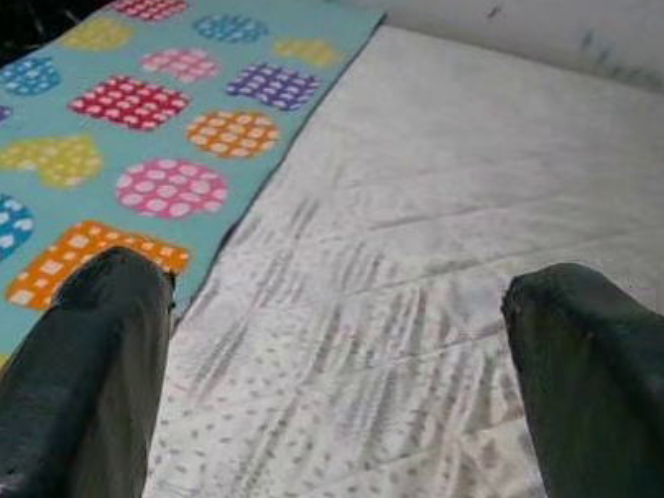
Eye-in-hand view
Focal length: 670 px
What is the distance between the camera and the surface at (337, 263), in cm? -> approximately 71.3 cm
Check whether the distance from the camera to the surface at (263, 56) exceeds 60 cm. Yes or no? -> yes
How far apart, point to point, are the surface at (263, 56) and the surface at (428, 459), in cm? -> approximately 76.2 cm
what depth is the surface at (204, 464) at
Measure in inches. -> approximately 19.6 in
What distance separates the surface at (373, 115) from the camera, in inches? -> approximately 39.6 in
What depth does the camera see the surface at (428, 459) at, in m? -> approximately 0.534 m
